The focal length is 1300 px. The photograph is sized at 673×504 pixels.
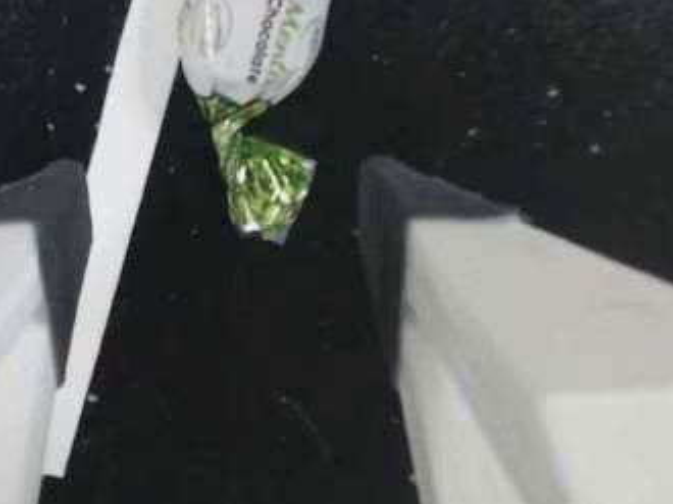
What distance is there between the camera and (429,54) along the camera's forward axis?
0.203 metres

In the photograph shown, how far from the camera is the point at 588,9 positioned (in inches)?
8.17

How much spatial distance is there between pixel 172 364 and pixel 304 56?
0.176 feet

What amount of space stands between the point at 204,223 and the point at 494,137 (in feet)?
0.157

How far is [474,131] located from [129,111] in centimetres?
5.5

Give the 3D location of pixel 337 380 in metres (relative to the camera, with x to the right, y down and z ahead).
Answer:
(0.000, 0.021, 0.211)

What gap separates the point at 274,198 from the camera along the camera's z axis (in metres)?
0.197

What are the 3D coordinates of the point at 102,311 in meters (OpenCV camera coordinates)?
(-0.036, 0.009, 0.200)

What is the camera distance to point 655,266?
0.720ft

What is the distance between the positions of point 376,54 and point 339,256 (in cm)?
3.2

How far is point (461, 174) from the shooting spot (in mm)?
208

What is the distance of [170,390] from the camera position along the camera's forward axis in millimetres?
205

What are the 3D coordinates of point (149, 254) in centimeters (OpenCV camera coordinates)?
(-2.9, 0.0, 20.0)

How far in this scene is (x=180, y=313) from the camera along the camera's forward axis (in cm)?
20.3

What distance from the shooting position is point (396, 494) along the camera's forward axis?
0.218 meters

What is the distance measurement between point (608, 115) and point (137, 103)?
2.97 inches

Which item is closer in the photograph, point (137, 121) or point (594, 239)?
point (137, 121)

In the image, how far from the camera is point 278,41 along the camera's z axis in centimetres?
18.3
